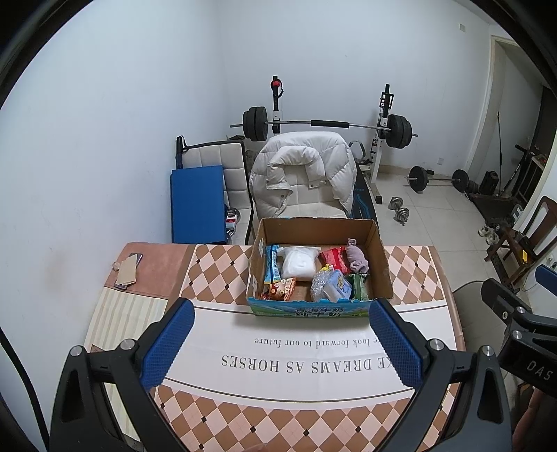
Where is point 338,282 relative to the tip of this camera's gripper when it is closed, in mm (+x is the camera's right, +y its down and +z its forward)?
(143, 74, 350)

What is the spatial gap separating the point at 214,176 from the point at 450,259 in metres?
1.814

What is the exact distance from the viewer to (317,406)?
1.158 ft

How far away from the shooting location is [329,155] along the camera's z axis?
40.44 inches

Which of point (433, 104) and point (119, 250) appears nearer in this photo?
point (119, 250)

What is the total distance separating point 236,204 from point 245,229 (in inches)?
7.56

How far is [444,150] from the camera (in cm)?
174.1

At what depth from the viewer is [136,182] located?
744mm

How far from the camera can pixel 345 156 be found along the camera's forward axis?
102.6 centimetres

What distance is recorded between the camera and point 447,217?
161.4 centimetres

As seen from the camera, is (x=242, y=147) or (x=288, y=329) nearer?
(x=288, y=329)

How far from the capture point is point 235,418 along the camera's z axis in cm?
33.9

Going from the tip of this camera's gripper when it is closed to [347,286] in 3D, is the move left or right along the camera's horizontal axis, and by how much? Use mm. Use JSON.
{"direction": "right", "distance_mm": 175}

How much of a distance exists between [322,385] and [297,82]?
2.019m

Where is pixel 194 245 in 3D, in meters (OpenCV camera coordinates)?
(-0.279, 0.032, 0.681)

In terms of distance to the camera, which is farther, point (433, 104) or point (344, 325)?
point (433, 104)

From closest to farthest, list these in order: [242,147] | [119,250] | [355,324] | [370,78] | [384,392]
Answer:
[384,392], [355,324], [119,250], [242,147], [370,78]

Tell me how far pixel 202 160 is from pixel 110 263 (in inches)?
28.14

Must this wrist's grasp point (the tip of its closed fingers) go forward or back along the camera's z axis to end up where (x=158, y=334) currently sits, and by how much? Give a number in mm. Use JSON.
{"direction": "back", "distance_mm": 54}

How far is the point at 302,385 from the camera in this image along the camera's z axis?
39.2 cm

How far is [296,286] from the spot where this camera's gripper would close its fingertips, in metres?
0.443

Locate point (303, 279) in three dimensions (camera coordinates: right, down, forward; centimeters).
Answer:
(6.6, 11.0, 53.9)

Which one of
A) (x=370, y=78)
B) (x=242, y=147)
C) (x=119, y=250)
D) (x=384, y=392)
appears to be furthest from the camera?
(x=370, y=78)

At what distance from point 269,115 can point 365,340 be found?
73.48 inches

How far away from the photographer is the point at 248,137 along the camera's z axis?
5.213 ft

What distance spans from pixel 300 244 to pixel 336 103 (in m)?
1.639

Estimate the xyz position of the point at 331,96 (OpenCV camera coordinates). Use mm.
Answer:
(481, -1257, 1576)
